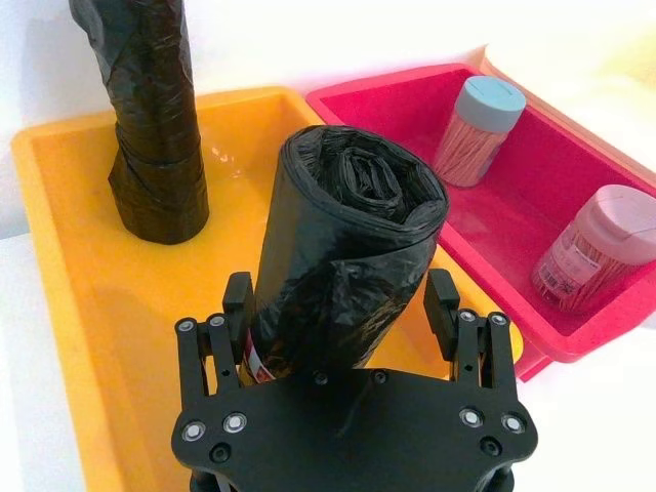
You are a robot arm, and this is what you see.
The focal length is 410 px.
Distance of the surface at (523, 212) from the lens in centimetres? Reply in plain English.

The surface at (523, 212) has a depth from the camera of 35.8 cm.

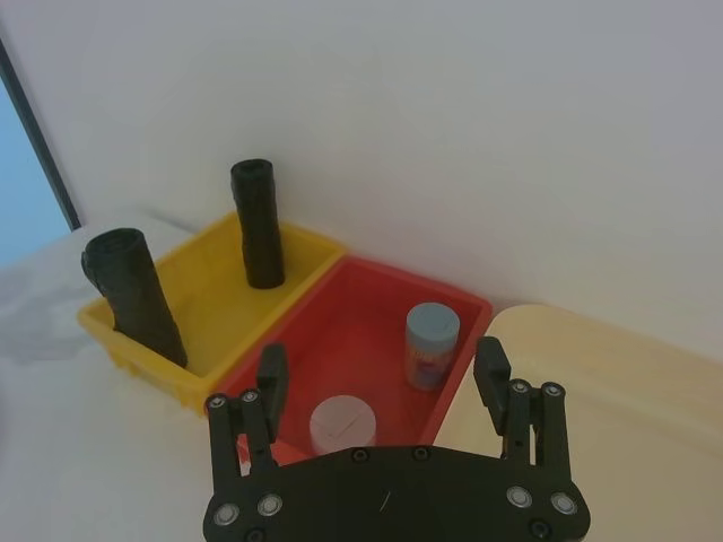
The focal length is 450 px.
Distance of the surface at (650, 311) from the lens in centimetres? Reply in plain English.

The surface at (650, 311) has a depth from the camera of 40.3 cm.

